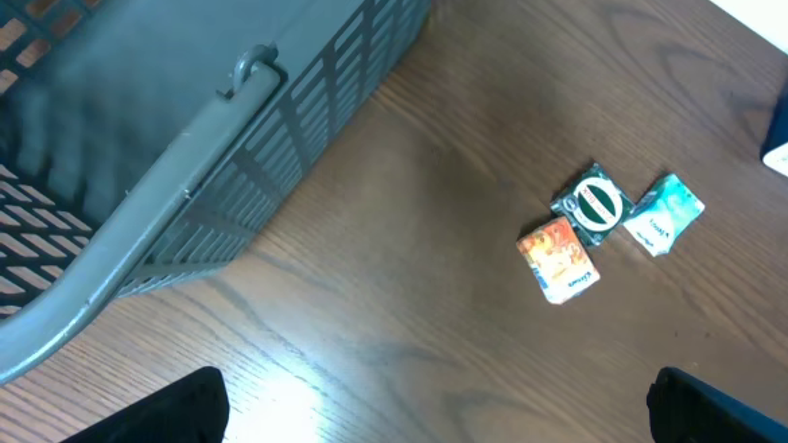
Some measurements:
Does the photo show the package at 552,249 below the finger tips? No.
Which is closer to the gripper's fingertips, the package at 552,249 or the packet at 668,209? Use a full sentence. Of the package at 552,249 and the packet at 668,209, the manipulator's fingertips sit nearer to the package.
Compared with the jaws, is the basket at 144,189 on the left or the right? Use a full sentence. To line up with the basket, the gripper must shift left.
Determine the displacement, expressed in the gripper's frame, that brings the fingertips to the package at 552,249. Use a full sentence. The fingertips will meet the package at 552,249 after a gripper-frame move of 4.6 inches right, 5.0 inches down and 12.2 inches forward.
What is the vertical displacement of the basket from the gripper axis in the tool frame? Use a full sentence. The TCP, moving up or down in the tool frame to center on the basket, needs to go 0.6 inches up.
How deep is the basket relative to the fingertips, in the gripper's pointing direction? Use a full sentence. The approach-axis offset between the TCP and the basket is 3.6 inches.
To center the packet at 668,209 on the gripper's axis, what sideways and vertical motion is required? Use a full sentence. The alignment correction needed for the packet at 668,209 in the gripper's own frame is 9.6 inches right and 3.9 inches down.
